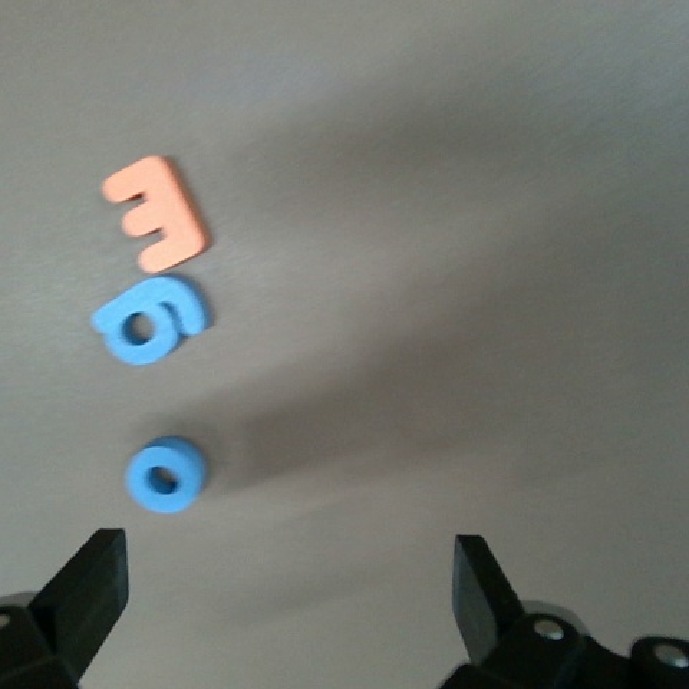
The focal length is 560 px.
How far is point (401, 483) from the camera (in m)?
0.192
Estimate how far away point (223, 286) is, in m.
0.179
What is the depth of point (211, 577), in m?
0.205
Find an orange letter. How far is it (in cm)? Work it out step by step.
Pixel: (151, 178)
Opposite edges: (131, 166), (179, 262)
Apparent span = sqrt((179 - 131)^2 + (262 - 166)^2) = 107 px
Real span ≈ 3.1 cm
Distance from the camera = focal length * real span / apparent span = 560 * 3.1 / 107 = 16.2 cm
